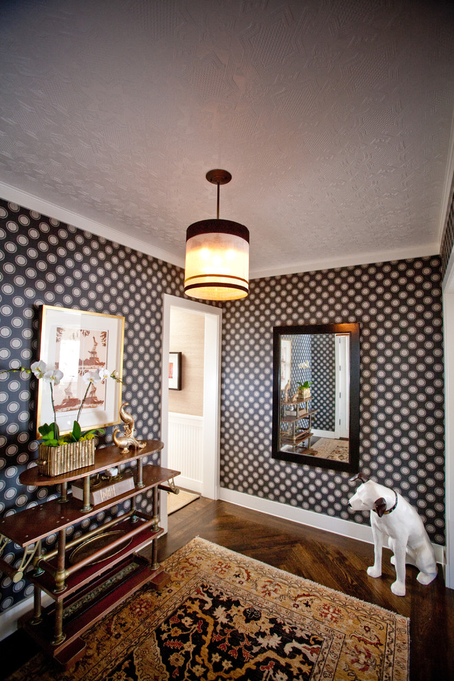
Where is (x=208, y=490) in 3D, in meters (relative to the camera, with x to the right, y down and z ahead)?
(-0.23, 1.91, 3.96)

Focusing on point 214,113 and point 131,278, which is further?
point 131,278

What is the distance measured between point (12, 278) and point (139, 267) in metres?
1.13

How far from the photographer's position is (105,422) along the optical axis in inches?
101

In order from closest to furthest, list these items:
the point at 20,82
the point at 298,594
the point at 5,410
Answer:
the point at 20,82 → the point at 5,410 → the point at 298,594

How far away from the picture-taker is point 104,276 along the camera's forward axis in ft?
8.64

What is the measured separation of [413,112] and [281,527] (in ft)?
11.5

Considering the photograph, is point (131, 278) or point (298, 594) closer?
point (298, 594)

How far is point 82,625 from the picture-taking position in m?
1.83

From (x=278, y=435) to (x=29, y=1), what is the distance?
357 centimetres

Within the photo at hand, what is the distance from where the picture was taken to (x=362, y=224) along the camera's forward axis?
95.9 inches

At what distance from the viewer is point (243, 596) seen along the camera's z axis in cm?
226

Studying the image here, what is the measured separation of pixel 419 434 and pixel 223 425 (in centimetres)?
214

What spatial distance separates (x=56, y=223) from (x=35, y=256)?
1.05 feet

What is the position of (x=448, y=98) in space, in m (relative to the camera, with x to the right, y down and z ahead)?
(0.87, -0.96, 1.23)

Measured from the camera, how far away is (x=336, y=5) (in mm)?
919

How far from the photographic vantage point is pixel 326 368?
331 centimetres

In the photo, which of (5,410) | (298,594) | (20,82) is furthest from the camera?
(298,594)

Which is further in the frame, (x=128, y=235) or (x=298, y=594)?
(x=128, y=235)

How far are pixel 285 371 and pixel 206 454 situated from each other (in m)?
1.51

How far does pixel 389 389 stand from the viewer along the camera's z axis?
298 cm

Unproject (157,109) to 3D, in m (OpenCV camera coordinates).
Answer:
(-0.29, -0.98, 1.33)

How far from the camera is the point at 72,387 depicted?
2.31 m
